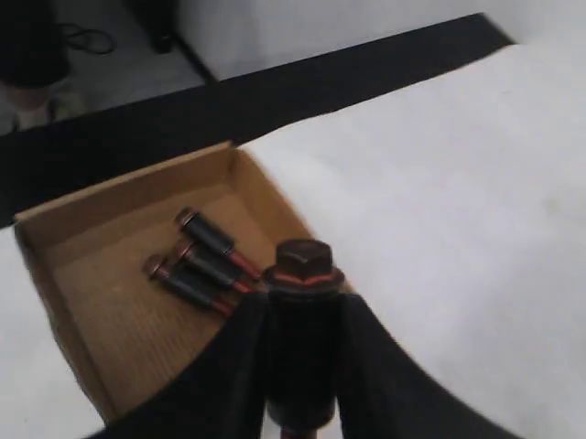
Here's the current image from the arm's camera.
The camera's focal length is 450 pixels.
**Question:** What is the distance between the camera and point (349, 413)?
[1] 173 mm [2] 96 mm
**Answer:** 2

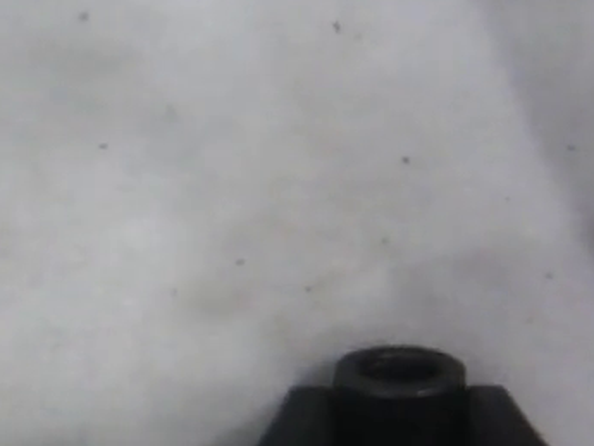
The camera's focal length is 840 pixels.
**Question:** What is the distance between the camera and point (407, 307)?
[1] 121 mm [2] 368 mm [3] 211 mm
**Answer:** 1

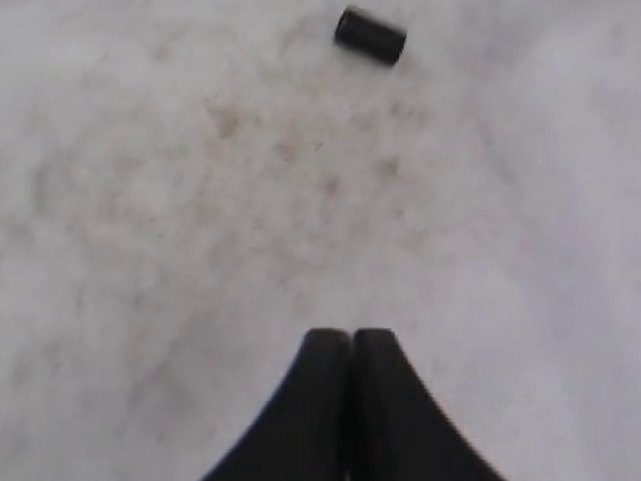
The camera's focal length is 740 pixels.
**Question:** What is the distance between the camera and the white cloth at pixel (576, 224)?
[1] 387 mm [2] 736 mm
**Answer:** 1

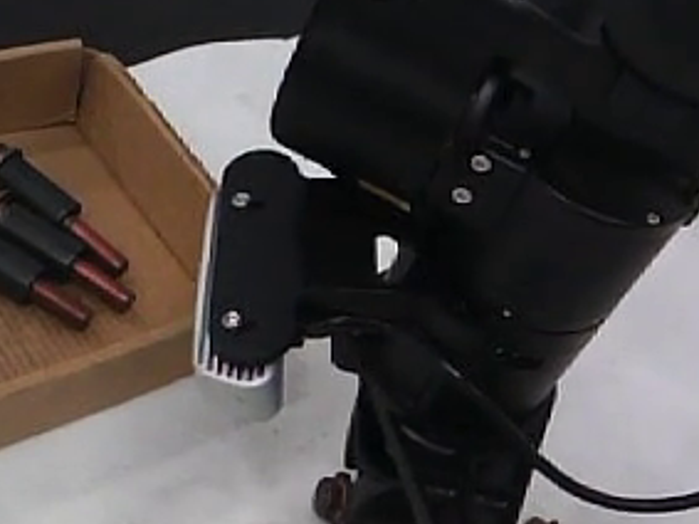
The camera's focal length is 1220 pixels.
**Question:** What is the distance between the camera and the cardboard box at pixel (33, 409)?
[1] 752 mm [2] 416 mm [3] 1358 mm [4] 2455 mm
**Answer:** 2

